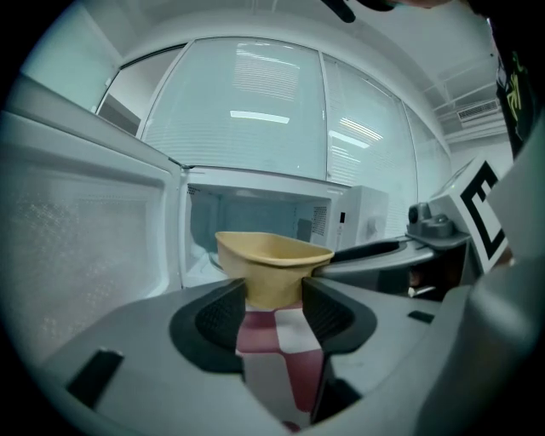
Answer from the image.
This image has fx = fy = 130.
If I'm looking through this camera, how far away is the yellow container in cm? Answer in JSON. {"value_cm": 18.9}
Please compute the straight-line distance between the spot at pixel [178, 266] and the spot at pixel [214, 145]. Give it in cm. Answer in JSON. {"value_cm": 57.3}
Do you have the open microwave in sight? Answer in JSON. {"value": true}
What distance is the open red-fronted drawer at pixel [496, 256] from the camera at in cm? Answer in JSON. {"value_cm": null}
